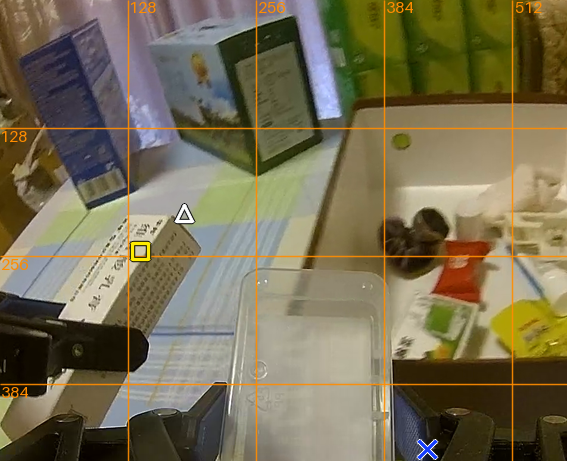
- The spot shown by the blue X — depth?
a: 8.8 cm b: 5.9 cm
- a: 8.8 cm
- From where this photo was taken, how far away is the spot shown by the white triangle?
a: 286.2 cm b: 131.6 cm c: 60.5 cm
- c: 60.5 cm
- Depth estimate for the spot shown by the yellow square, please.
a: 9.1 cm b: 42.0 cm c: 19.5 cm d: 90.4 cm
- c: 19.5 cm
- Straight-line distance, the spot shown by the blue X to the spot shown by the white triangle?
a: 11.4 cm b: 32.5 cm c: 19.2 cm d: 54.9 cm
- d: 54.9 cm
